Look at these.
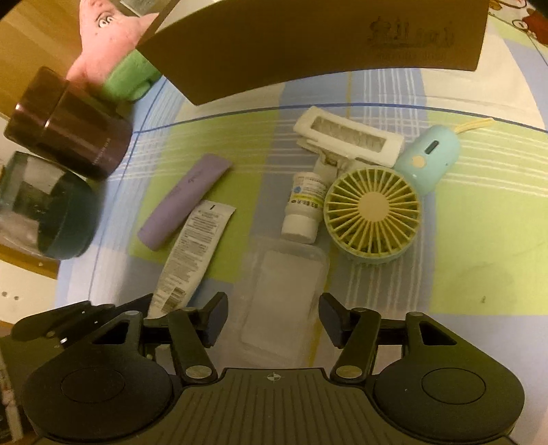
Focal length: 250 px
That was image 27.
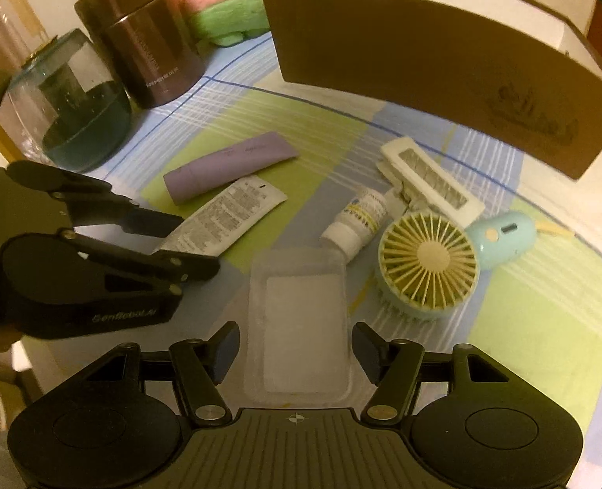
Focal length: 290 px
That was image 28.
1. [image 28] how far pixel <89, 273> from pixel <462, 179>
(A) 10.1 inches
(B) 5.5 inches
A
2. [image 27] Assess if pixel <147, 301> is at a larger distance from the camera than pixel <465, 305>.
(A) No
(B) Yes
B
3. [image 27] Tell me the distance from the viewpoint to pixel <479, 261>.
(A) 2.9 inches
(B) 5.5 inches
B
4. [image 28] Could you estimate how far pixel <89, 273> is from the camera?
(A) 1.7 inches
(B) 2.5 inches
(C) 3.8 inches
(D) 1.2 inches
C
